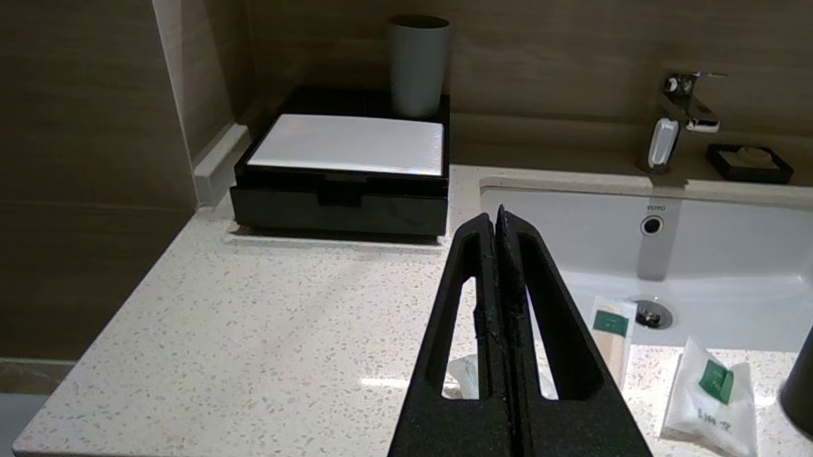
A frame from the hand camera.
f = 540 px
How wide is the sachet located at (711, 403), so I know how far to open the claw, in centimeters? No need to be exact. About 6 centimeters across.
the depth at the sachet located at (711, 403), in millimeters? 388 millimeters.
